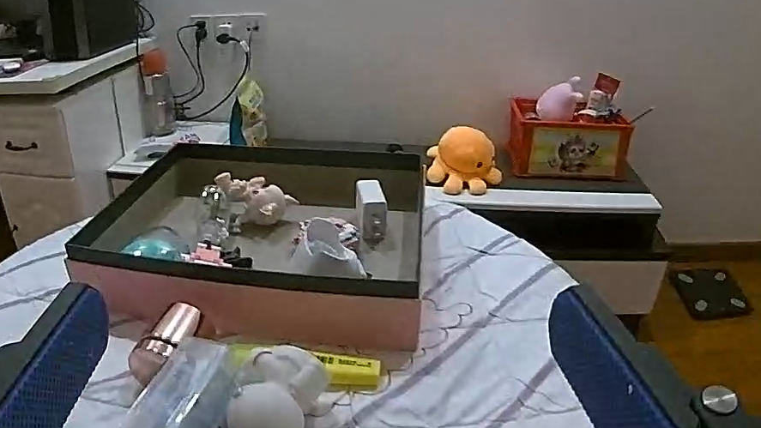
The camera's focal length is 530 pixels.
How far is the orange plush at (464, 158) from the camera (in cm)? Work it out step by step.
Actual size ≈ 15.0 cm
Opposite edges: (464, 126), (464, 187)
Size in pixels = 187 - 126 = 61 px
Distance = focal length × actual size / size in pixels = 530 × 15.0 / 61 = 130.3 cm
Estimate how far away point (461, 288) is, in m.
0.413
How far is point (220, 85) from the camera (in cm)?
161.9
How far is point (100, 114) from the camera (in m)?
1.337
